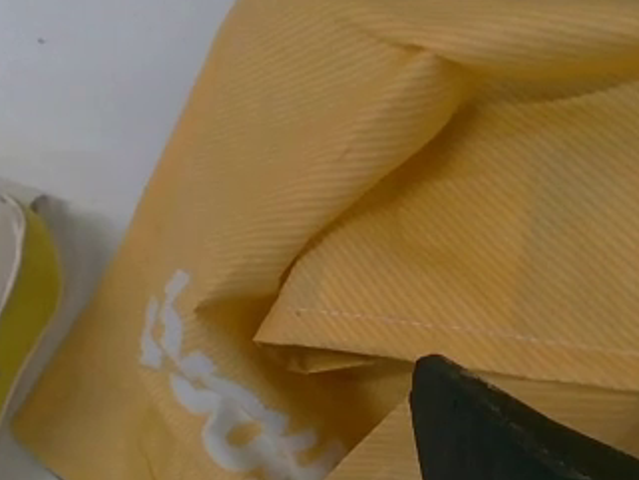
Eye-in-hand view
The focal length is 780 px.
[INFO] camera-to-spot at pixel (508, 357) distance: 20.2 cm.
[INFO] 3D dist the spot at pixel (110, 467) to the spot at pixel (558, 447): 29.6 cm.
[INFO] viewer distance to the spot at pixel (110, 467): 35.5 cm.
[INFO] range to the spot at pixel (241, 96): 25.4 cm.
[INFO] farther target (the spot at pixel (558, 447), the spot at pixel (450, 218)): The spot at pixel (450, 218).
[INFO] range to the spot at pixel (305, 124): 22.7 cm.
